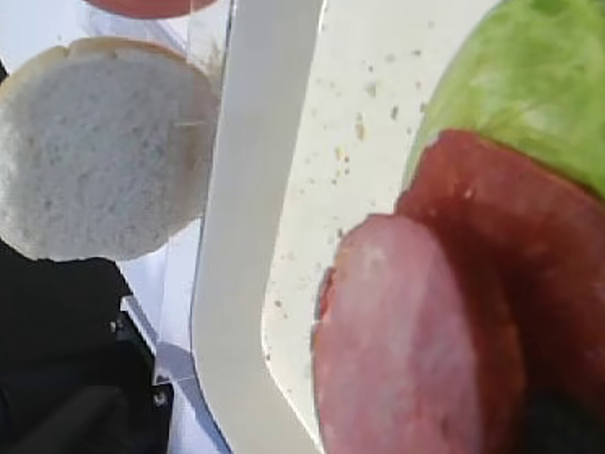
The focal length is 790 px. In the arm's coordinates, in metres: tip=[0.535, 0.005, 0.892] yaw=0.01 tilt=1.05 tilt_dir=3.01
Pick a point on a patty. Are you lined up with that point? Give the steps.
Patty: pixel (412, 384)
Where the gripper would land if it went straight down: (382, 379)
Error right in the image ≈ 0.007 m
Error up in the image ≈ 0.002 m
Image right, in the arm's axes = (cos(yaw), sin(yaw)) = (cos(0.01), sin(0.01)) = (1.000, 0.010)
Image up, in the arm's axes = (-sin(yaw), cos(yaw)) = (-0.010, 1.000)
Move = error right × image right + error up × image up = 0.007 × (1.000, 0.010) + 0.002 × (-0.010, 1.000) = (0.007, 0.002) m
Target = tip + move = (0.535, 0.005) + (0.007, 0.002) = (0.542, 0.007) m
Distance to move = √(0.007² + 0.002²) = 0.007 m
Lined up (within 0.02 m)? 0.007 < 0.02, so yes
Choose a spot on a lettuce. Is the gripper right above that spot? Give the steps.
Lettuce: pixel (570, 77)
Where the gripper would land if it went straight down: (382, 379)
Error right in the image ≈ 0.000 m
Error up in the image ≈ 0.047 m
Image right, in the arm's axes = (cos(yaw), sin(yaw)) = (cos(0.01), sin(0.01)) = (1.000, 0.010)
Image up, in the arm's axes = (-sin(yaw), cos(yaw)) = (-0.010, 1.000)
Move = error right × image right + error up × image up = 0.000 × (1.000, 0.010) + 0.047 × (-0.010, 1.000) = (0.000, 0.047) m
Target = tip + move = (0.535, 0.005) + (0.000, 0.047) = (0.535, 0.052) m
Distance to move = √(0.000² + 0.047²) = 0.047 m
Lined up (within 0.02 m)? 0.047 ≥ 0.02, so no
